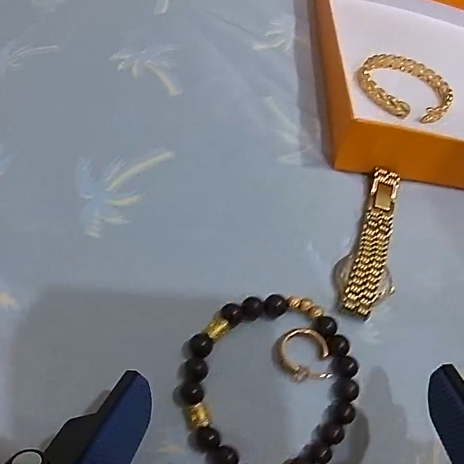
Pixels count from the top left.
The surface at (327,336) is 0.0 in above the bed.
